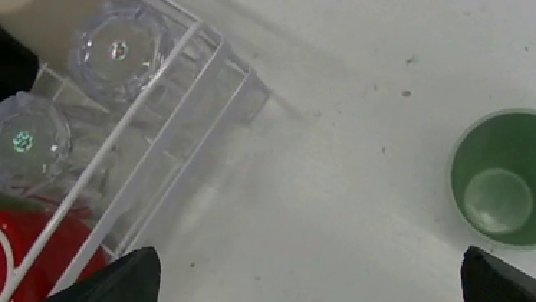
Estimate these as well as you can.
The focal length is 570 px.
**Which vertical line of a 3x3 composition grid lies farther from the green cup: right or left?**
left

**If a marble started at the green cup and rolled straight toward the left edge of the photo, would it cross the photo's centre line?**
yes

